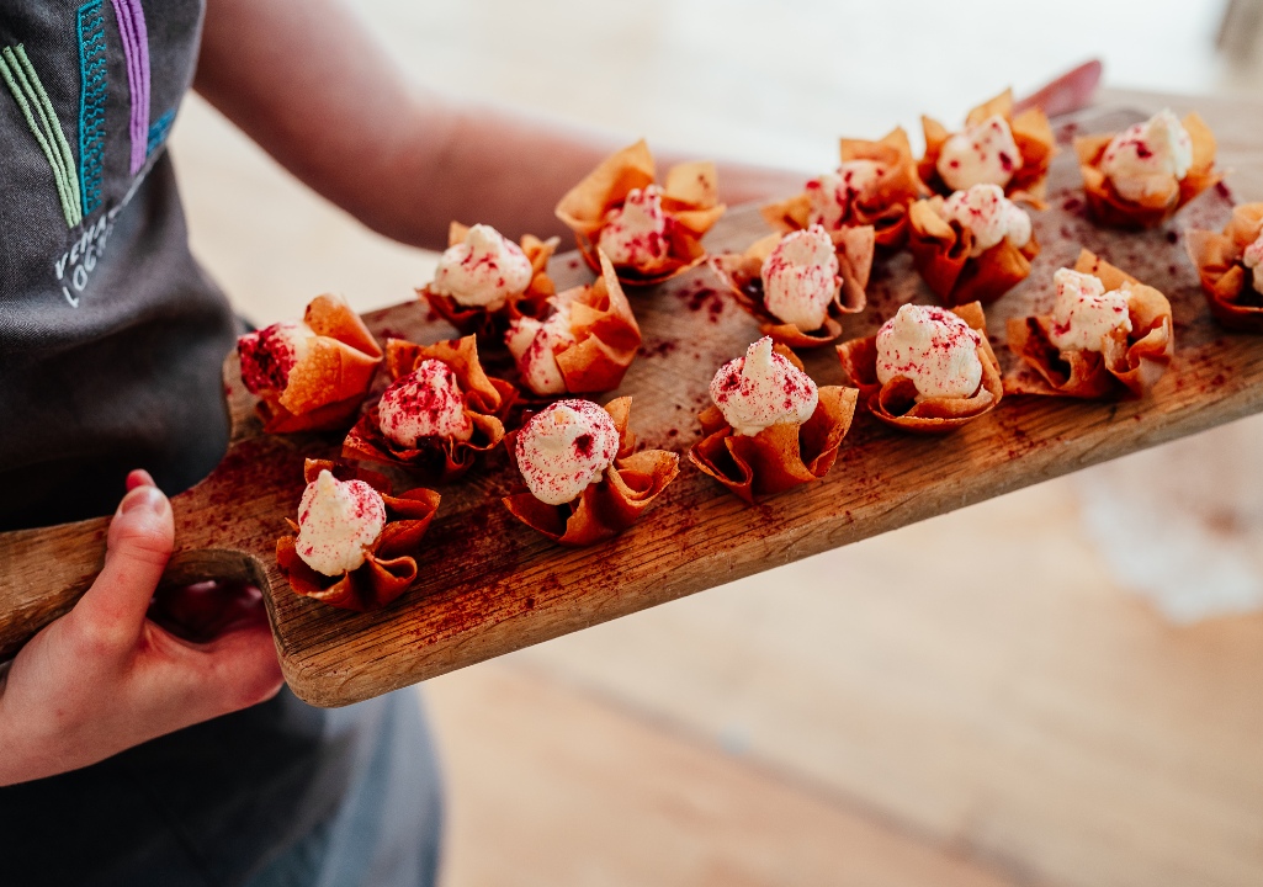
Is the rectangular wooden platter located at (784, 529) more distant from the camera than 50 centimetres? Reply YES or NO. Answer: YES
distance from camera to the swirl of cream located at (338, 524)? Measure in centimeters. Answer: 62.7 centimetres
Range to the filo pastry cup located at (600, 493)? Measure in centimeters. Answer: 65.0 centimetres
Depth check: which is nearer the camera, the surface at (394, 509) or the surface at (1068, 104)? Answer: The surface at (394, 509)
Give the depth of the surface at (606, 313) relative to the camera. Measure in centimeters. Answer: 69.7 centimetres
Where along the depth axis is the surface at (132, 536), counting from the camera? Measure in centimeters. Answer: 64.5 centimetres
